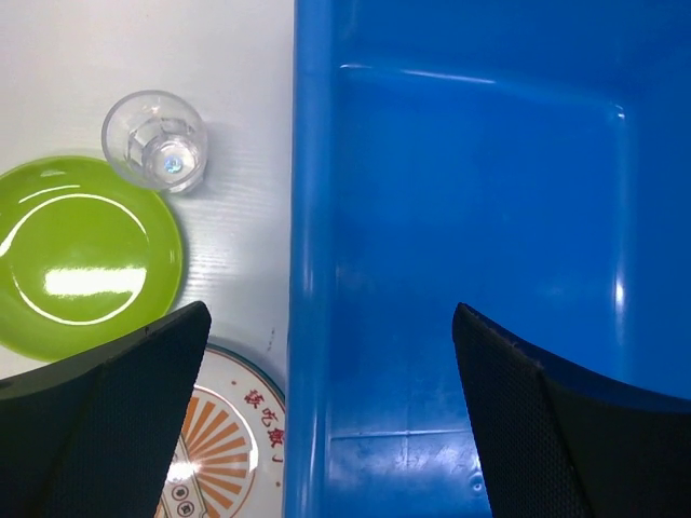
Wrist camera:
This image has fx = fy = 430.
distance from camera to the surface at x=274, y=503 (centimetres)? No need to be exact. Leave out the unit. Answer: 34
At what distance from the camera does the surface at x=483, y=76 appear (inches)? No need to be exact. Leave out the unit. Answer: 15
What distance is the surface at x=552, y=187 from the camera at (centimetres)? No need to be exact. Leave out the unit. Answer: 41
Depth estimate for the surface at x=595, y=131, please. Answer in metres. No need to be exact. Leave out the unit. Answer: 0.42
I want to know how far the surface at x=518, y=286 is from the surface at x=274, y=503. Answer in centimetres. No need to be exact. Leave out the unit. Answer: 28
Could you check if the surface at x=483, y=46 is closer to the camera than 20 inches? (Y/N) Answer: Y
